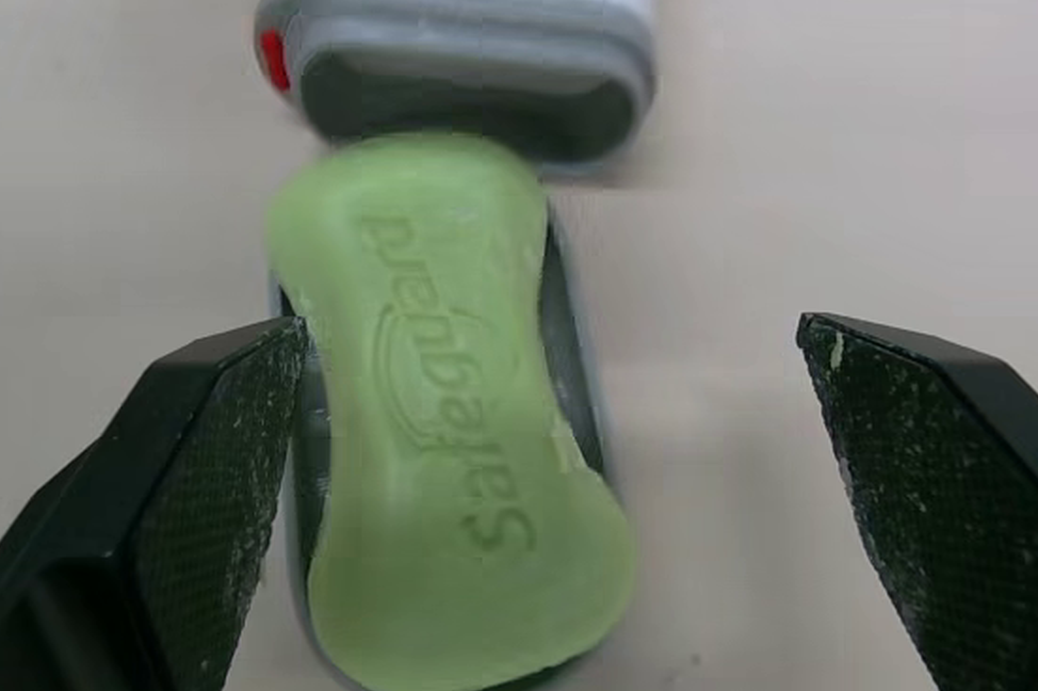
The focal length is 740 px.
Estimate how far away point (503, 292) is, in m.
0.114
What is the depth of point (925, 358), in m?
0.075
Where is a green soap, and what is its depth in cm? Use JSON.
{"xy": [471, 567], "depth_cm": 9.8}
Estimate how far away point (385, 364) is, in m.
0.107
